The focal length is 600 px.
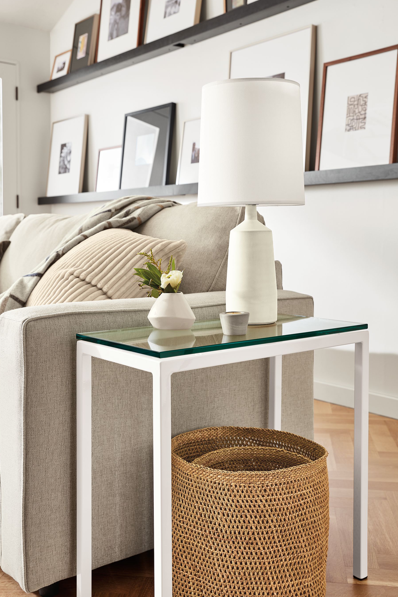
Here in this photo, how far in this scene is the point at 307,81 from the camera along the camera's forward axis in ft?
9.93

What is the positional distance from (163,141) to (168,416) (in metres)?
3.14

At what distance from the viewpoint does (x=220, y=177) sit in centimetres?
137

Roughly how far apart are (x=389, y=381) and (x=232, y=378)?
1.44 metres

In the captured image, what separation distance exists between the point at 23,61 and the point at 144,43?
1.44 meters

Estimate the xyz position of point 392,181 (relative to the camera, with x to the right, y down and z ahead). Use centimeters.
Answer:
(87, -52, 271)

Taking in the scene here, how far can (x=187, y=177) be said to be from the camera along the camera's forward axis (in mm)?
3758

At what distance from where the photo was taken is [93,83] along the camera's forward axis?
4645mm

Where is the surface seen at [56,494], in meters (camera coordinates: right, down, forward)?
(-0.30, 0.41, 1.24)

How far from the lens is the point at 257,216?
1.64m

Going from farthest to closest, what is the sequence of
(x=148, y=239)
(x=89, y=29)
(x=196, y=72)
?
(x=89, y=29), (x=196, y=72), (x=148, y=239)

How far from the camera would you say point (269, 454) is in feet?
4.76

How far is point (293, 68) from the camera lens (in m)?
3.11

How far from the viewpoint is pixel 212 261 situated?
1767 millimetres

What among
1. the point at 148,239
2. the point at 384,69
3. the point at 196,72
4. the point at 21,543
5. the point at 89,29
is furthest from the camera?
the point at 89,29

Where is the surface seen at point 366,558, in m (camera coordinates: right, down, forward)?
(0.40, 0.62, 1.41)

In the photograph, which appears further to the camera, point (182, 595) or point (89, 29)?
point (89, 29)

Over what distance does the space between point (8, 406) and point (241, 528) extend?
0.53m

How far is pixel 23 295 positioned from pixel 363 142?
175 cm

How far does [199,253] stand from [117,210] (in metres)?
0.47

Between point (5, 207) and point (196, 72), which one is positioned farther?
point (5, 207)

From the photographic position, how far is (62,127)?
502 cm

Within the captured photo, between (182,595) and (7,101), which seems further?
(7,101)
